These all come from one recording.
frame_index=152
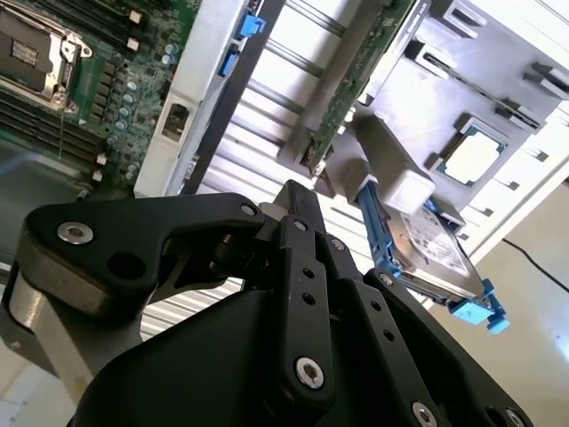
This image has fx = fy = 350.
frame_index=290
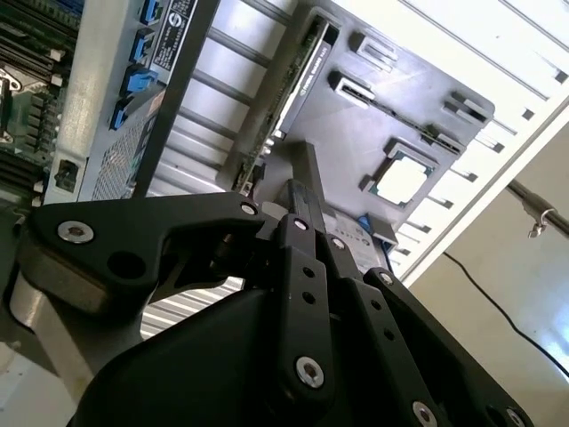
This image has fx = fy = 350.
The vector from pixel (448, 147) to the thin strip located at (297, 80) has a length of 0.173 m.
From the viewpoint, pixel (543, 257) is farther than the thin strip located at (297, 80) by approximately 1.358 m.
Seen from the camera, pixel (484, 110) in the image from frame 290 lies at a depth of 0.319 m.
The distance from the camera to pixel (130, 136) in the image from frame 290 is 0.266 m.
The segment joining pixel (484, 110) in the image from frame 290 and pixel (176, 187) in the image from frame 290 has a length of 0.319 m.
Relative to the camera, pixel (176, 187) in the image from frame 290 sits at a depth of 0.393 m.
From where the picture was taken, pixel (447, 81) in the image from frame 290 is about 0.328 m away.
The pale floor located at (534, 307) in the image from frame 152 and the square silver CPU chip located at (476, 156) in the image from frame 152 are 1.800 m apart.
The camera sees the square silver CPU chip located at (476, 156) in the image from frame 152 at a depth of 0.350 m.
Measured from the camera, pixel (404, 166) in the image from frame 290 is 0.358 m away.
